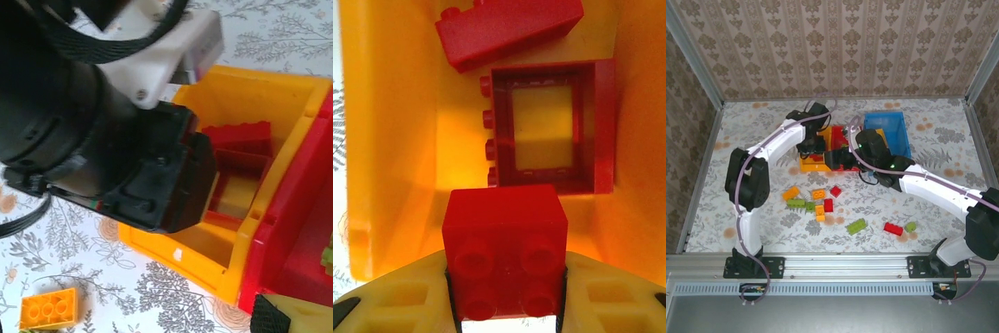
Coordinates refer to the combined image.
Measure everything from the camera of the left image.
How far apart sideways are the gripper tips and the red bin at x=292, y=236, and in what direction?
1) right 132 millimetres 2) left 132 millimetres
1

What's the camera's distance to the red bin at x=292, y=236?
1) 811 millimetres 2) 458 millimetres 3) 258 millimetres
3

